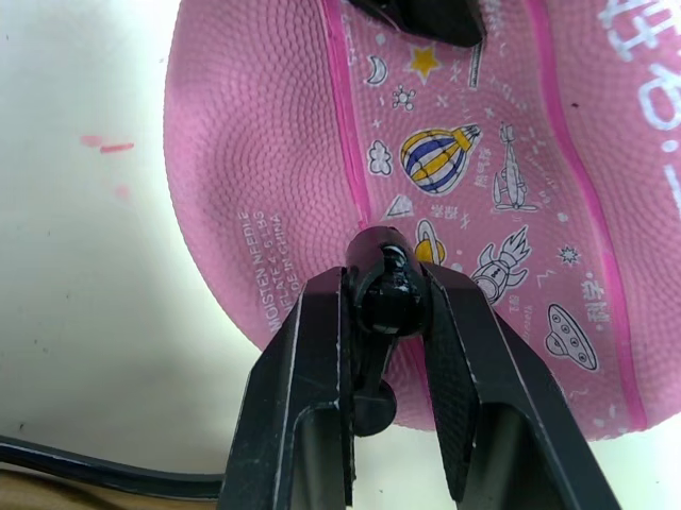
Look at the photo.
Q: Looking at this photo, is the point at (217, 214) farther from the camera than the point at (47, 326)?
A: No.
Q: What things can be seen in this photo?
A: There is a pink textured item with printed drawings, a black gripper, a black cable or hose and a pale surface.
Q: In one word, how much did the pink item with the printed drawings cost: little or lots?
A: Unknown
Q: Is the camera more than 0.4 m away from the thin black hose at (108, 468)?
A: No.
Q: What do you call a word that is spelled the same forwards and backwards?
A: A palindrome
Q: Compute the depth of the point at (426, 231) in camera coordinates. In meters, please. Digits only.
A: 0.113
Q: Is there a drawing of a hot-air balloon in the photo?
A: Yes, a striped hot-air balloon is printed there.
